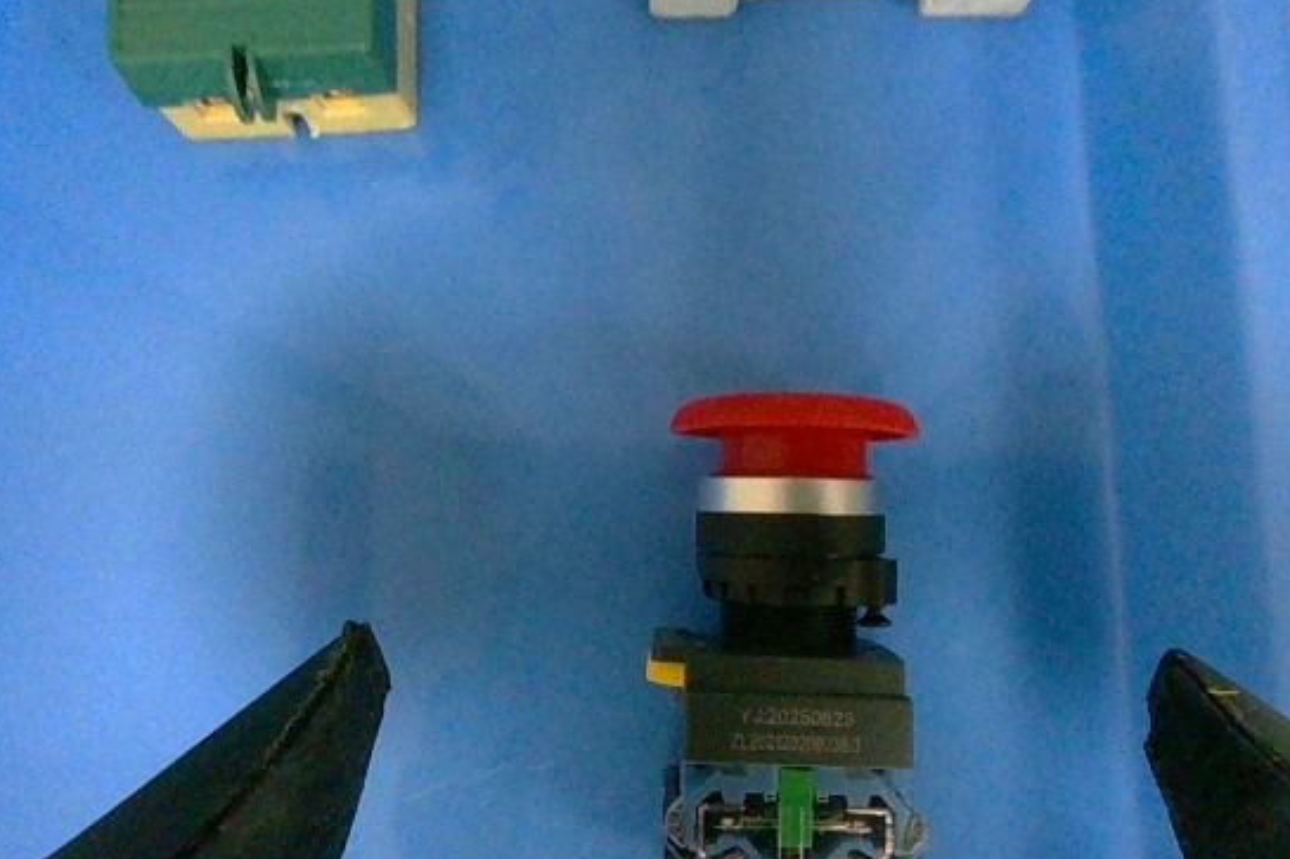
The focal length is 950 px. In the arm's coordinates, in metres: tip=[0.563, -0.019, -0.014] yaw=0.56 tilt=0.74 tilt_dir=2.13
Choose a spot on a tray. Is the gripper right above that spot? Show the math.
Tray: pixel (500, 450)
Where the gripper would land: (727, 644)
Offset right in the picture ≈ -0.038 m
Offset up in the picture ≈ 0.033 m
Picture right, in the arm's axes = (cos(yaw), sin(yaw)) = (cos(0.56), sin(0.56)) = (0.847, 0.531)
Picture up, in the arm's axes = (-sin(yaw), cos(yaw)) = (-0.531, 0.847)
Move = offset right * picture right + offset up * picture up = -0.038 * (0.847, 0.531) + 0.033 * (-0.531, 0.847) = (-0.050, 0.008) m
New position = tip + move = (0.563, -0.019) + (-0.050, 0.008) = (0.513, -0.011) m
Length of the move = sqrt((-0.050)^2 + 0.008^2) = 0.051 m
Lined up (within 0.02 m)? 0.051 >= 0.02, so no
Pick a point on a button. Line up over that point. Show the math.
Button: pixel (789, 692)
Where the gripper would land: (727, 644)
Offset right in the picture ≈ 0.009 m
Offset up in the picture ≈ -0.007 m
Picture right, in the arm's axes = (cos(yaw), sin(yaw)) = (cos(0.56), sin(0.56)) = (0.847, 0.531)
Picture up, in the arm's axes = (-sin(yaw), cos(yaw)) = (-0.531, 0.847)
Move = offset right * picture right + offset up * picture up = 0.009 * (0.847, 0.531) + (-0.007) * (-0.531, 0.847) = (0.011, -0.001) m
New position = tip + move = (0.563, -0.019) + (0.011, -0.001) = (0.574, -0.020) m
Length of the move = sqrt(0.011^2 + (-0.001)^2) = 0.011 m
Lined up before moving (within 0.02 m)? 0.011 < 0.02, so yes
